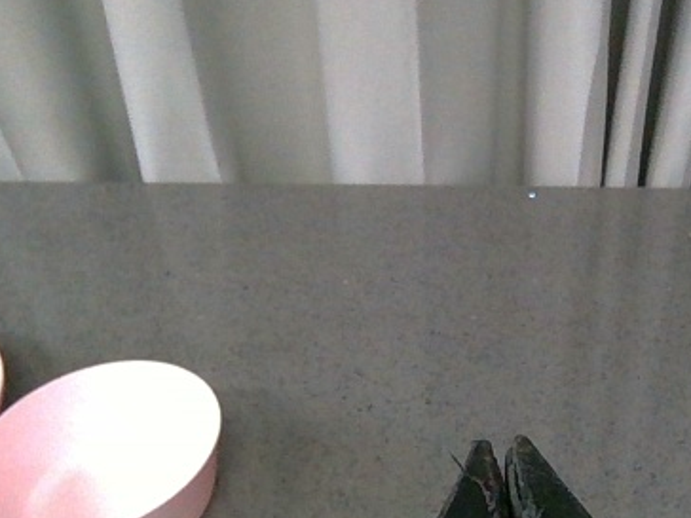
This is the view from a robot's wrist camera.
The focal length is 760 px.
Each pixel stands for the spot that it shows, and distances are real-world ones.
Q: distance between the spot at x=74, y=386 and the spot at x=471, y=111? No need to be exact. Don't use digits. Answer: sixteen inches
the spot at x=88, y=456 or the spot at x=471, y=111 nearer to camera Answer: the spot at x=88, y=456
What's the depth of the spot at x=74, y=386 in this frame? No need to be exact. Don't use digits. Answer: seventeen inches
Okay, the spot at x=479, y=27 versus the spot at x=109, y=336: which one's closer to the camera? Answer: the spot at x=109, y=336
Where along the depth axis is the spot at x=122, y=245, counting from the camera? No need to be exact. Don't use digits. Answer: twenty-five inches
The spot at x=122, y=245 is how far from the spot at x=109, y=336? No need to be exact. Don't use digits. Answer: five inches
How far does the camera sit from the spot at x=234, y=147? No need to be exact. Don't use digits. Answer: twenty-nine inches
